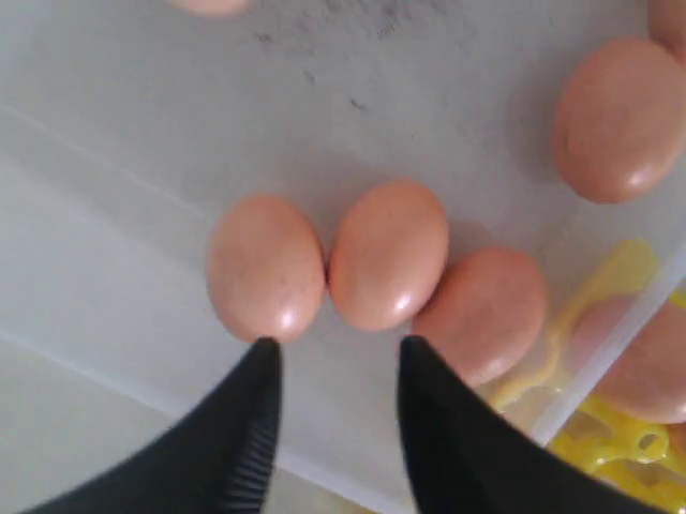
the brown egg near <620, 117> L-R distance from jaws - 0.09 m to the right
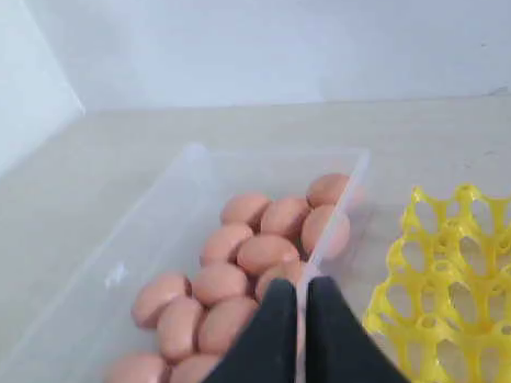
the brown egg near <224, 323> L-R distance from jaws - 0.06 m to the left
